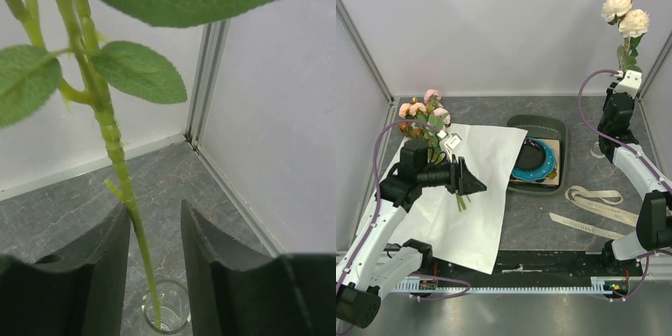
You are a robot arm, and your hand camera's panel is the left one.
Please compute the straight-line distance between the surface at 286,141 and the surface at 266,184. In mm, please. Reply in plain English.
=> As the crow flies, the surface at 286,141 to the surface at 266,184 is 92 mm.
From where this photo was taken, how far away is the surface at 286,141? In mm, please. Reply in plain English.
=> The estimated depth of the surface at 286,141 from the camera is 406 mm.
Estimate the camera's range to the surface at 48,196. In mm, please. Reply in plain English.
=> Measured from the camera, the surface at 48,196 is 475 mm away.
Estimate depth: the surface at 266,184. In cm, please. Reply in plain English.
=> In this image, the depth of the surface at 266,184 is roughly 46.8 cm.
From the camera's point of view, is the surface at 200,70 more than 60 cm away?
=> no
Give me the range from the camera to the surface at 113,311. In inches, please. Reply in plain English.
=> The surface at 113,311 is at a depth of 3.6 in.
